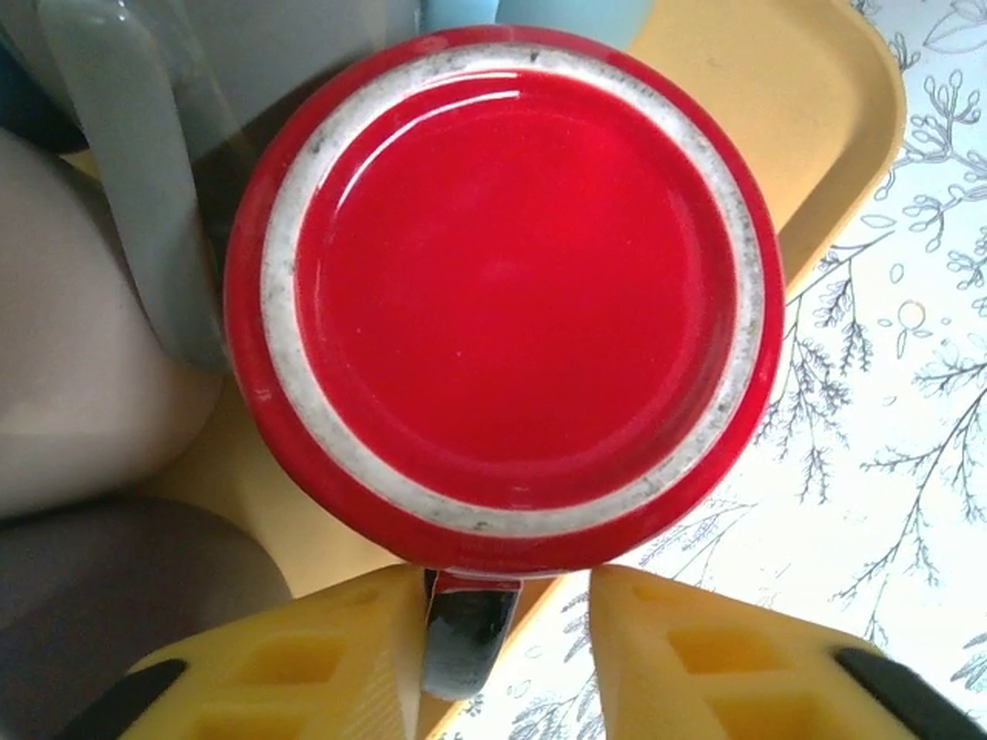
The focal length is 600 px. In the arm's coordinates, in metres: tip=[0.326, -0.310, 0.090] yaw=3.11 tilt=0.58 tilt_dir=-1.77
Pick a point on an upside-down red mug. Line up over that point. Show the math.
Upside-down red mug: at (503, 293)
Going straight down, the gripper lands at: (510, 590)
Offset right in the image ~ -0.001 m
Offset up in the image ~ 0.044 m
Image right, in the arm's axes = (cos(yaw), sin(yaw)) = (cos(3.11), sin(3.11)) = (-1.000, 0.032)
Image up, in the arm's axes = (-sin(yaw), cos(yaw)) = (-0.032, -1.000)
Move = offset right * image right + offset up * image up = -0.001 * (-1.000, 0.032) + 0.044 * (-0.032, -1.000) = (0.000, -0.044) m
Goal = tip + move = (0.326, -0.310) + (0.000, -0.044) = (0.326, -0.354) m
Distance to move = sqrt(0.000**2 + (-0.044)**2) = 0.044 m
Lined up already (within 0.02 m)? 0.044 >= 0.02, so no
